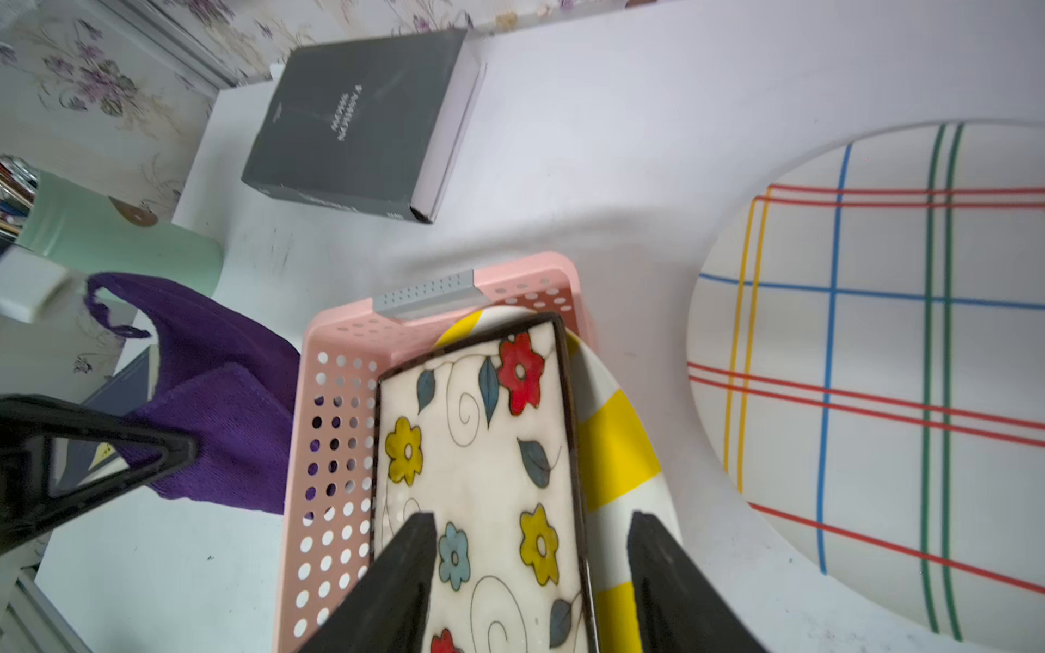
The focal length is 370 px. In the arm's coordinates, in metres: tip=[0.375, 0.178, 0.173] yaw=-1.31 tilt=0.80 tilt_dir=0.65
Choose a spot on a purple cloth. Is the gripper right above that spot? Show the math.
Purple cloth: pixel (226, 386)
Spot straight below the gripper: (594, 489)
Error right in the picture ≈ -0.228 m
Error up in the picture ≈ 0.048 m
Picture right, in the arm's axes = (cos(yaw), sin(yaw)) = (cos(-1.31), sin(-1.31)) = (0.258, -0.966)
Picture up, in the arm's axes = (-sin(yaw), cos(yaw)) = (0.966, 0.258)
Move = error right × picture right + error up × picture up = -0.228 × (0.258, -0.966) + 0.048 × (0.966, 0.258) = (-0.012, 0.233) m
Goal = tip + move = (0.375, 0.178) + (-0.012, 0.233) = (0.363, 0.411) m
Distance to move = √((-0.012)² + 0.233²) = 0.233 m
Lined up (within 0.02 m)? 0.233 ≥ 0.02, so no
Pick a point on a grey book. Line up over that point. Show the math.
Grey book: pixel (361, 132)
Spot straight below the gripper: (594, 489)
Error right in the picture ≈ -0.239 m
Error up in the picture ≈ 0.299 m
Picture right, in the arm's axes = (cos(yaw), sin(yaw)) = (cos(-1.31), sin(-1.31)) = (0.258, -0.966)
Picture up, in the arm's axes = (-sin(yaw), cos(yaw)) = (0.966, 0.258)
Move = error right × picture right + error up × picture up = -0.239 × (0.258, -0.966) + 0.299 × (0.966, 0.258) = (0.227, 0.308) m
Goal = tip + move = (0.375, 0.178) + (0.227, 0.308) = (0.602, 0.486) m
Distance to move = √(0.227² + 0.308²) = 0.383 m
Lined up already (within 0.02 m)? 0.383 ≥ 0.02, so no
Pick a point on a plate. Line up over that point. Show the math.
Plate: pixel (865, 350)
Spot straight below the gripper: (594, 489)
Error right in the picture ≈ 0.144 m
Error up in the picture ≈ 0.069 m
Picture right, in the arm's axes = (cos(yaw), sin(yaw)) = (cos(-1.31), sin(-1.31)) = (0.258, -0.966)
Picture up, in the arm's axes = (-sin(yaw), cos(yaw)) = (0.966, 0.258)
Move = error right × picture right + error up × picture up = 0.144 × (0.258, -0.966) + 0.069 × (0.966, 0.258) = (0.104, -0.121) m
Goal = tip + move = (0.375, 0.178) + (0.104, -0.121) = (0.479, 0.057) m
Distance to move = √(0.104² + (-0.121)²) = 0.160 m
Lined up already (within 0.02 m)? 0.160 ≥ 0.02, so no
